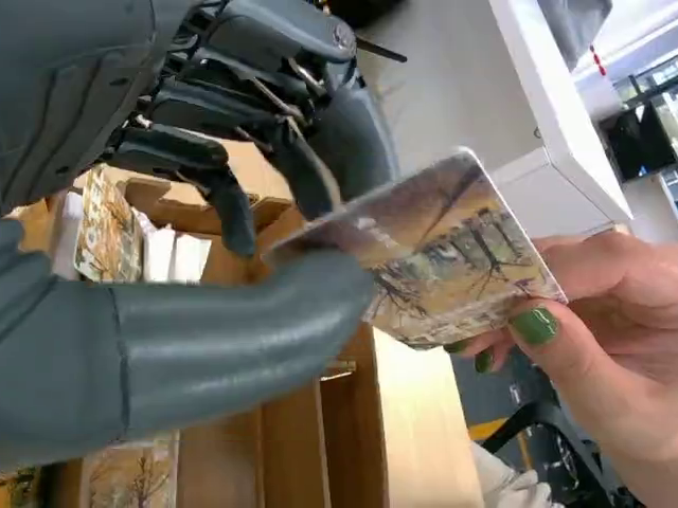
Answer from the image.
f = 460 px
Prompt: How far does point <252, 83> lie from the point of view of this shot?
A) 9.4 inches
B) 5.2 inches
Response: B

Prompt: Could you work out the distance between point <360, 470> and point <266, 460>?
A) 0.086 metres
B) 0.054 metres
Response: B

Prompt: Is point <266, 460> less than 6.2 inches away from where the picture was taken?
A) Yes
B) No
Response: B

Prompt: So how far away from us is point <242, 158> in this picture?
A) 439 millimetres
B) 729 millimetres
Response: A

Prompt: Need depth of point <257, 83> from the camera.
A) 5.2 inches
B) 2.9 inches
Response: A

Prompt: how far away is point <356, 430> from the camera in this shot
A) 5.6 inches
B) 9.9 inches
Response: B

